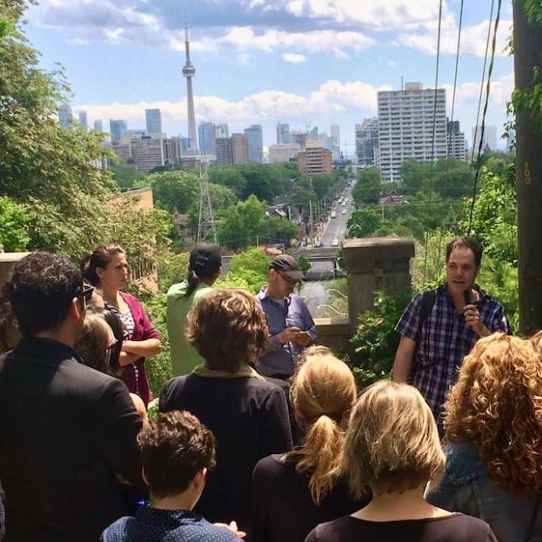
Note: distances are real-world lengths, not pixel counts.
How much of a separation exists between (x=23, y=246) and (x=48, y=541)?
14.5 metres

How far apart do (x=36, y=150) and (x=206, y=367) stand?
64.1 feet

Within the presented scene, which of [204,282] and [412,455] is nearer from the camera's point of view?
[412,455]

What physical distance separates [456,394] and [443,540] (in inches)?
23.6

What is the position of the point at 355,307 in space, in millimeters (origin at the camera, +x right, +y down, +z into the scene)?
(747, 328, 7674)

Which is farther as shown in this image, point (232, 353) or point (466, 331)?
point (466, 331)

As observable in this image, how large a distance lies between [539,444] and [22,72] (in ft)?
71.6

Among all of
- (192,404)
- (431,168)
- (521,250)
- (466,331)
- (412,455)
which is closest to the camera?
(412,455)

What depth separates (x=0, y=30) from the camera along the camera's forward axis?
16.8 m

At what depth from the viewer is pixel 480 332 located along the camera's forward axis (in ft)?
15.3

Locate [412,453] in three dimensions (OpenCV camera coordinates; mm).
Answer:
(330, 426, 1996)

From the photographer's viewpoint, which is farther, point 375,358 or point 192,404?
point 375,358

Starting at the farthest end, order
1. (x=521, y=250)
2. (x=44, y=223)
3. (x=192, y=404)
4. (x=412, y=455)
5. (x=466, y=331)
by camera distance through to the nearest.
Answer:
(x=44, y=223) → (x=521, y=250) → (x=466, y=331) → (x=192, y=404) → (x=412, y=455)

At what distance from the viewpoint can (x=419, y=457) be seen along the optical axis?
200cm

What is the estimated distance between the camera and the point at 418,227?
33.0 m

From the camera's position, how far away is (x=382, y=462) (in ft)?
6.53

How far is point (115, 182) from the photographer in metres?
27.0

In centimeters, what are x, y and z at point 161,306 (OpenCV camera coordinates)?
(-256, 86, 2065)

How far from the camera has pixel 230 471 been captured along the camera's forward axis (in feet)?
9.47

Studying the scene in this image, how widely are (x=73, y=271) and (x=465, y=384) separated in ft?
4.15

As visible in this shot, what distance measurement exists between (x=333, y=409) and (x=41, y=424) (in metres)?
0.87

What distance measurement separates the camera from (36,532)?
8.68 ft

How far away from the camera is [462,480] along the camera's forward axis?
7.77 feet
